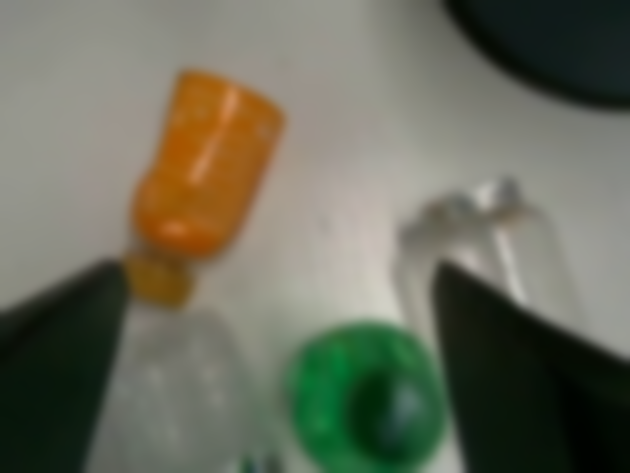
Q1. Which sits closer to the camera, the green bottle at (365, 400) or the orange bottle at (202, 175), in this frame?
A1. the green bottle

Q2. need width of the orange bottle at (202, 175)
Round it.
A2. 5 centimetres

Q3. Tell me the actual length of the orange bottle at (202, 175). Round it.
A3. 12 centimetres

